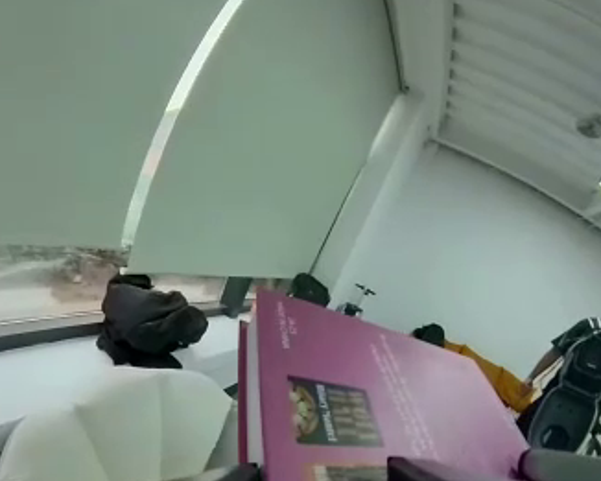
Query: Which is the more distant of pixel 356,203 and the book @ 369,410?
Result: pixel 356,203
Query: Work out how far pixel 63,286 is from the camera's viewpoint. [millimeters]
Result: 911 mm
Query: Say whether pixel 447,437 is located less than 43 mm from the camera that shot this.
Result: nope
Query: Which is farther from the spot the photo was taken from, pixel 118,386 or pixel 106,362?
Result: pixel 106,362
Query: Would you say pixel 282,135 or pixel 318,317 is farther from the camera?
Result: pixel 282,135
